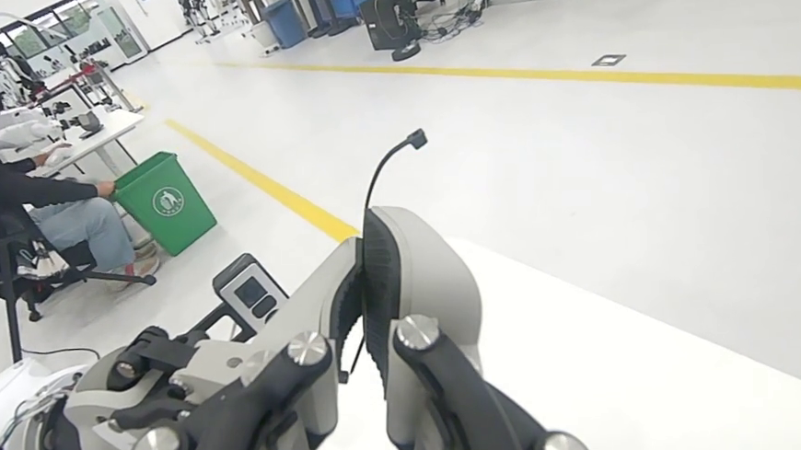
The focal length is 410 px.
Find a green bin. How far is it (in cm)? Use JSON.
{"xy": [156, 192], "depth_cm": 214.5}
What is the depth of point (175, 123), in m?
4.429
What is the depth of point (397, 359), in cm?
8.6
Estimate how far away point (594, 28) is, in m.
2.490
